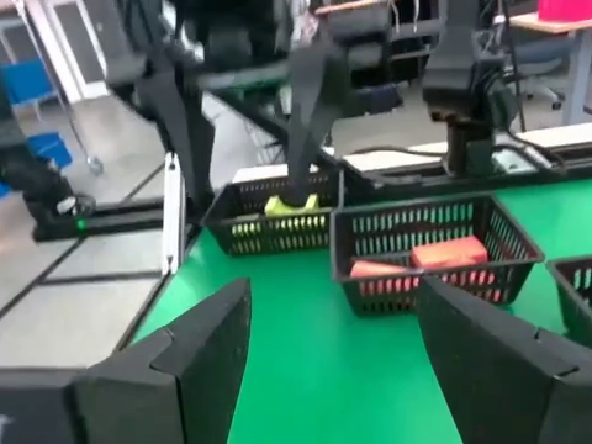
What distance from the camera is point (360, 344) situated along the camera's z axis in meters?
0.30

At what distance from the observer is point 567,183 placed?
0.44 meters

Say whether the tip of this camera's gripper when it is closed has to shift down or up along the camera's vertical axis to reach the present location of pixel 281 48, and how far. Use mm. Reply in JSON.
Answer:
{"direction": "up", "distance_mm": 119}

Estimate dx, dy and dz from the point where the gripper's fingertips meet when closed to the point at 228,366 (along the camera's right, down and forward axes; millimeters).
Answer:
(-24, 11, -27)

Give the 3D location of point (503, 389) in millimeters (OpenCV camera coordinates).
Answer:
(36, 29, 69)

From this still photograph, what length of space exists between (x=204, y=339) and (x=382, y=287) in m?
0.25

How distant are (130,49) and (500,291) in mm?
302

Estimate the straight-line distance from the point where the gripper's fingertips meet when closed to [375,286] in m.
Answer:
0.20

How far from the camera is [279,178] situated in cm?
49.2

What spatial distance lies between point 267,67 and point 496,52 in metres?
0.29

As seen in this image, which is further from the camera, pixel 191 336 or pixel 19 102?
pixel 19 102

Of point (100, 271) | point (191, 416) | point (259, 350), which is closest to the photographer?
point (191, 416)

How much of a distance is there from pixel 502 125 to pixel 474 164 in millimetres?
51

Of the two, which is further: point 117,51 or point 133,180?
point 133,180

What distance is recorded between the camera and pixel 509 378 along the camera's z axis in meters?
0.07

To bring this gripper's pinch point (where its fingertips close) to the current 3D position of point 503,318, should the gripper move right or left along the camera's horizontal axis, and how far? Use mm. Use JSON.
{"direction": "right", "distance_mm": 30}

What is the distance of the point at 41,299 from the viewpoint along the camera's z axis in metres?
1.96

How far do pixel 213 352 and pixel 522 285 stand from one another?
0.939 ft

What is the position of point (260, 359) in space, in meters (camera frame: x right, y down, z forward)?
(-0.027, 0.106, 0.307)

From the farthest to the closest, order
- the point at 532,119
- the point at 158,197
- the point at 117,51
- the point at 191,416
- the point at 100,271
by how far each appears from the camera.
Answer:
the point at 532,119 > the point at 100,271 > the point at 158,197 > the point at 117,51 > the point at 191,416

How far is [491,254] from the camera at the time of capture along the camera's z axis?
350 mm

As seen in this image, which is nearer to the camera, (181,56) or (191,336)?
(191,336)

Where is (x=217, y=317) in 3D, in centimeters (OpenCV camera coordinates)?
(-1.5, 1.9, 7.8)

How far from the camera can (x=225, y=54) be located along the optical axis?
0.797 feet

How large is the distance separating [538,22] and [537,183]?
189.6 cm

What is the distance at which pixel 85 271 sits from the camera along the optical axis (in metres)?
2.11

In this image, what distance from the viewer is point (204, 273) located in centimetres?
42.4
